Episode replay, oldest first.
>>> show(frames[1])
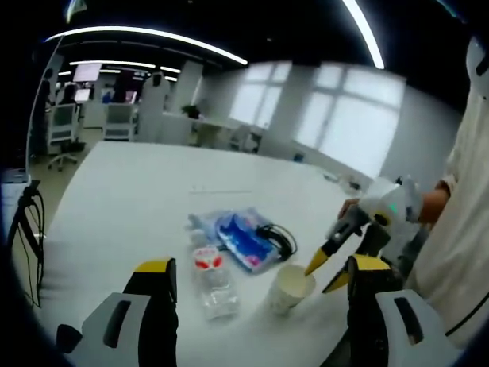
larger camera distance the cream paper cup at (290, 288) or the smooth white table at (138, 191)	The smooth white table
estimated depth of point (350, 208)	8.5 inches
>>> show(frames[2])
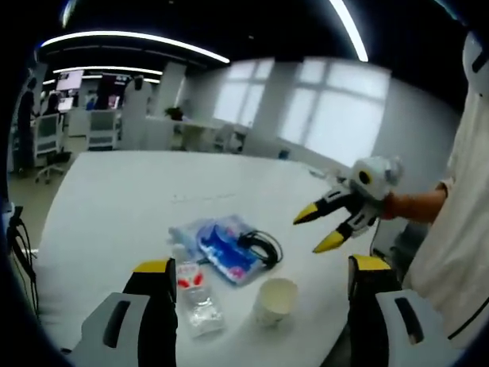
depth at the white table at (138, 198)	18.4 inches
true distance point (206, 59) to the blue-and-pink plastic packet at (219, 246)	224.9 inches
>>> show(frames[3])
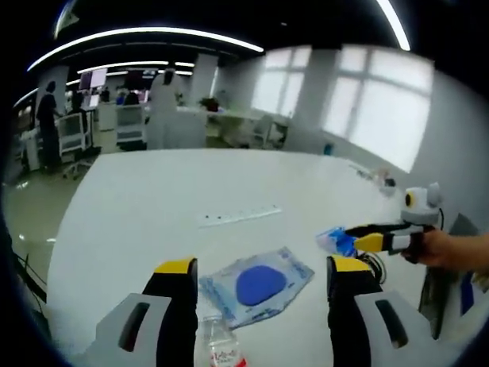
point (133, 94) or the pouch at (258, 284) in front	The pouch at (258, 284)
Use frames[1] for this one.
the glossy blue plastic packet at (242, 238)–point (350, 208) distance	9.6 inches
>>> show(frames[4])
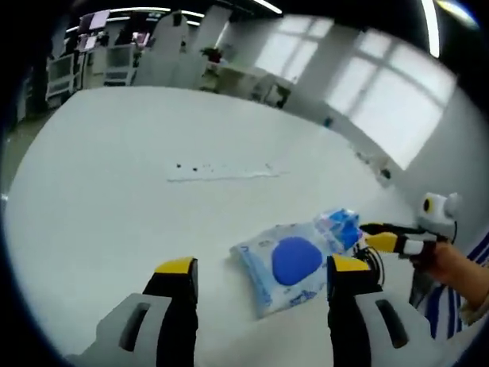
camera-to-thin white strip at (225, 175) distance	13.8 inches
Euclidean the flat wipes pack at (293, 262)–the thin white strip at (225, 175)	8.5 inches
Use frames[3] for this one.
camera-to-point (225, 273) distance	11.5 inches
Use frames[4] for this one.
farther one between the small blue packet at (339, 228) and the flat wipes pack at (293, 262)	The small blue packet
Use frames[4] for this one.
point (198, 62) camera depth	34.0 inches
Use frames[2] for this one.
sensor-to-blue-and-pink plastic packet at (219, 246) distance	14.2 inches
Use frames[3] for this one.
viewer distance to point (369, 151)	74.6 inches
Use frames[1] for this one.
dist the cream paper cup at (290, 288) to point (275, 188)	25.3 inches
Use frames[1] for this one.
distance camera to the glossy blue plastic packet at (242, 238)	14.7 inches
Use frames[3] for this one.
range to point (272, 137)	117.4 inches
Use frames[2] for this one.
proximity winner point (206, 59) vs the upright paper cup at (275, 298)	The upright paper cup at (275, 298)
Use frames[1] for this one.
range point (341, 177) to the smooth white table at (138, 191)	74.7 inches
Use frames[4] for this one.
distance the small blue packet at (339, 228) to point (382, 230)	3.8 inches
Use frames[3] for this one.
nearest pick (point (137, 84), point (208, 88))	Point (137, 84)
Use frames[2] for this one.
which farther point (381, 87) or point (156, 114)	Point (156, 114)
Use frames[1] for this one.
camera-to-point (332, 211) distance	30.5 inches
